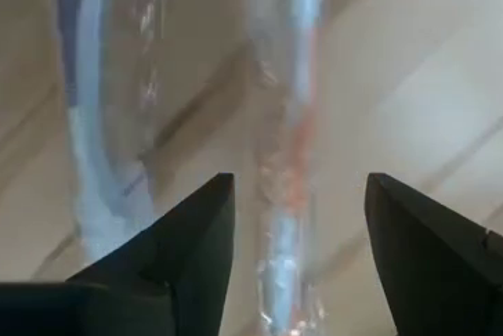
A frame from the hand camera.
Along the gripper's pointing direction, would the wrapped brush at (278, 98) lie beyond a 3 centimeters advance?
No.
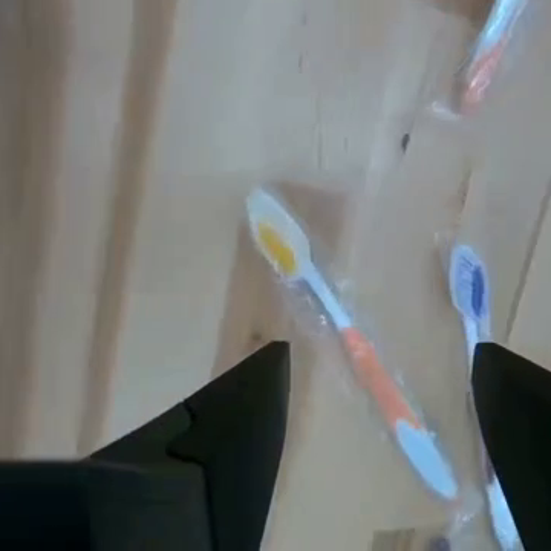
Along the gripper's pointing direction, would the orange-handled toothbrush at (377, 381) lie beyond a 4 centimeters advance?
Yes.
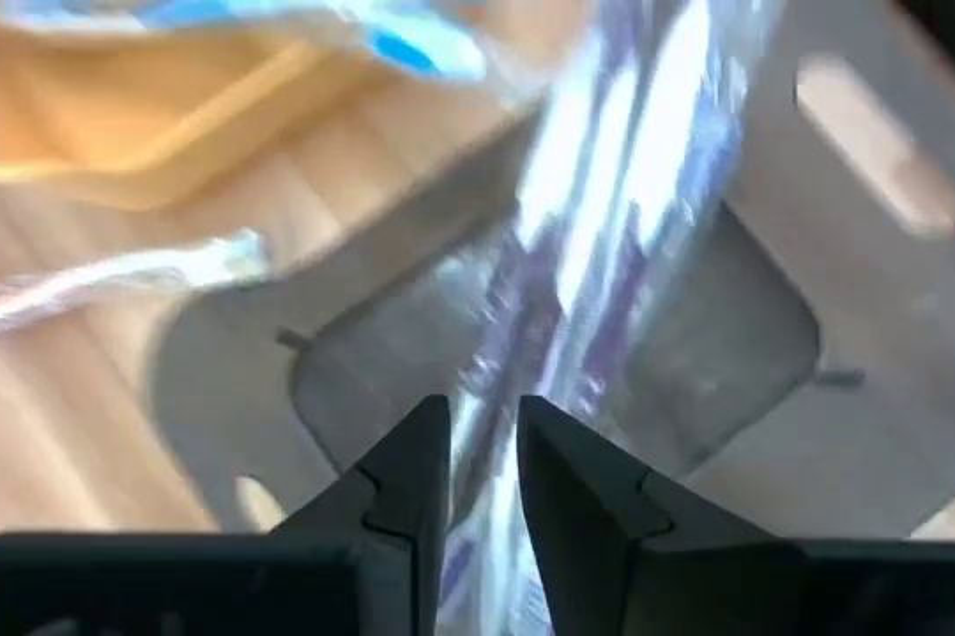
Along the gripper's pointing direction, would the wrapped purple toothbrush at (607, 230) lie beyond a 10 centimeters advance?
No.
